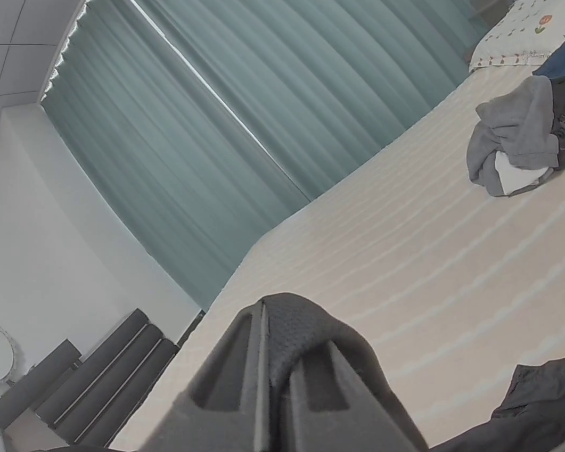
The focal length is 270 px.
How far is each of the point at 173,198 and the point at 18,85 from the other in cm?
196.8

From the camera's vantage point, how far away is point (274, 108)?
1645mm

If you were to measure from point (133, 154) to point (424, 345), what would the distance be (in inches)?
93.70

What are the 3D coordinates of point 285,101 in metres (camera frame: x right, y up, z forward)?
(0.023, 0.772, 1.608)

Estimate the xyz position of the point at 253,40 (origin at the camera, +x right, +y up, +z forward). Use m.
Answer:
(-0.176, 1.142, 1.457)

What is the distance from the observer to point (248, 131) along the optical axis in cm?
175.3

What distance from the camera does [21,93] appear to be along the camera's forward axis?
181.8 cm

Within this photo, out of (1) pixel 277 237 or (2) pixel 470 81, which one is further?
(1) pixel 277 237

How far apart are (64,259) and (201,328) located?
1.961 metres

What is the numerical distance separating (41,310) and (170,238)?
131.2 cm

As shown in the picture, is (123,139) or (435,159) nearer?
(435,159)

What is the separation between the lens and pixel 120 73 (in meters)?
1.768

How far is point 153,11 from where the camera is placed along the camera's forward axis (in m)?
1.473

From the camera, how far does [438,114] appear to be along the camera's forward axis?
1.048 m

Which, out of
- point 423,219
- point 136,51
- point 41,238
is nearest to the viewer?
point 423,219

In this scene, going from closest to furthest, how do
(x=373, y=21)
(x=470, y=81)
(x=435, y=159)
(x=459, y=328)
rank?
(x=459, y=328) < (x=435, y=159) < (x=470, y=81) < (x=373, y=21)

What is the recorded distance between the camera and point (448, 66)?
4.229 ft

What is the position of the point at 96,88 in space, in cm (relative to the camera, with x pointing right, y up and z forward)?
(-163.4, 112.6, 188.6)

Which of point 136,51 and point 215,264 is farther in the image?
point 215,264

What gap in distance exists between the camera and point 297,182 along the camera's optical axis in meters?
1.843

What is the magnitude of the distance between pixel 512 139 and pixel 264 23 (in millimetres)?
1566

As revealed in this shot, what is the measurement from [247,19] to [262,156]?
35.90 inches

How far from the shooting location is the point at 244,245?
7.237 feet
